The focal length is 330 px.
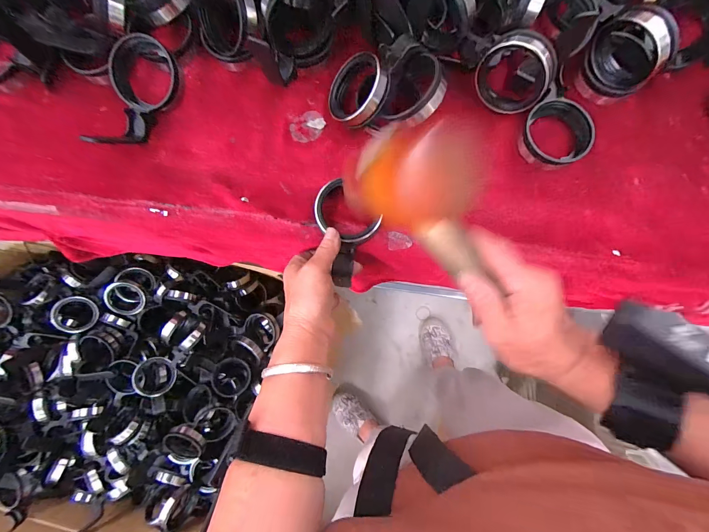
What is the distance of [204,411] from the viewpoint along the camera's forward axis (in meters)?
0.630

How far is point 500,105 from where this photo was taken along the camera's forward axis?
368 mm

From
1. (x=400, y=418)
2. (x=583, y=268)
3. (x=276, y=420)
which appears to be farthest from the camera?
(x=400, y=418)

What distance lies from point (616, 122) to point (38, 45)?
0.636 m

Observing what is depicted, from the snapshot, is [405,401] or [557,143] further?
[405,401]

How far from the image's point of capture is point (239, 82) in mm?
383

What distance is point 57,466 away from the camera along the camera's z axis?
0.655 metres

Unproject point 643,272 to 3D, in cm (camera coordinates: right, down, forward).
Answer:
(30.7, 0.7, 35.1)

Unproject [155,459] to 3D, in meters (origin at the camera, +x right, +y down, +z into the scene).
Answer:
(-0.380, 0.370, 0.632)

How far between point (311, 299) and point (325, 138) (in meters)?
0.188

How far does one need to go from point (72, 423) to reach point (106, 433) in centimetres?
7.1

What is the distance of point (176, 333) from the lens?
628 mm

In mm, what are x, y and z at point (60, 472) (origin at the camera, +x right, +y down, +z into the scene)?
(-589, 415, 664)

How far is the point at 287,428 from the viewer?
25.1 cm

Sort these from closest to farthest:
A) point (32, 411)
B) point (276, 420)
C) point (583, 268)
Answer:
point (276, 420), point (583, 268), point (32, 411)

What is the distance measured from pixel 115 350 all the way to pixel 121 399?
9.5 cm

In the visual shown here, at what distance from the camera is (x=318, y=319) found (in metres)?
0.295

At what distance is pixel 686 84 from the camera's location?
1.262 ft

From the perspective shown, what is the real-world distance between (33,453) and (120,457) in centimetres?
17.9

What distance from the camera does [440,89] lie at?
319 millimetres

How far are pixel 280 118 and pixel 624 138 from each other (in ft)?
1.301

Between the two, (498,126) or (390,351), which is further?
(390,351)

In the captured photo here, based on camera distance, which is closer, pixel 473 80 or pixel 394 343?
pixel 473 80
